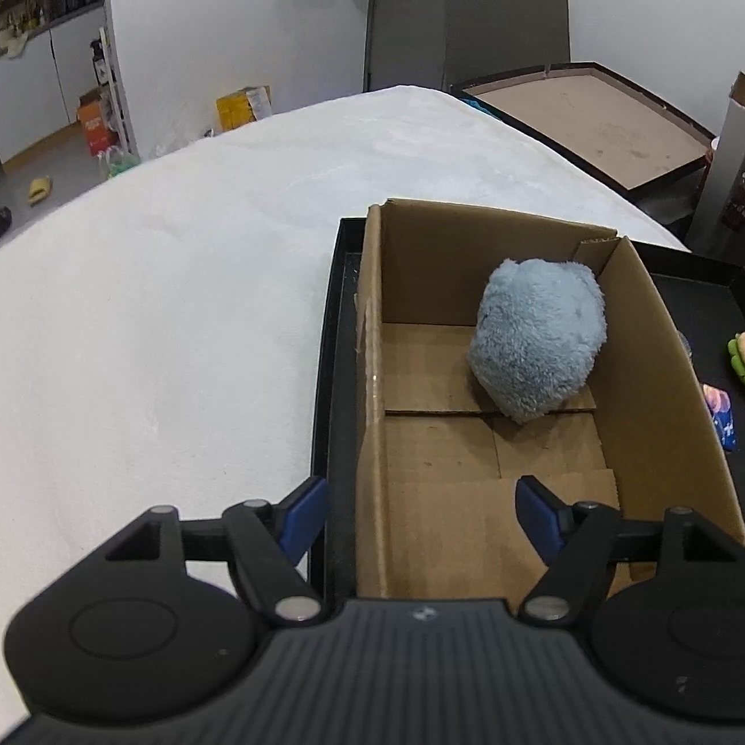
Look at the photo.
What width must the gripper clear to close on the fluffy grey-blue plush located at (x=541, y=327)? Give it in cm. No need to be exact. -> 6
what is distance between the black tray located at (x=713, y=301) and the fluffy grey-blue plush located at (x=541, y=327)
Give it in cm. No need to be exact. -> 29
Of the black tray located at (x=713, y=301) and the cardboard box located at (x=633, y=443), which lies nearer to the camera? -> cardboard box
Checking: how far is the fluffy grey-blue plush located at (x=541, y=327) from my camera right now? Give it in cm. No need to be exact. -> 20
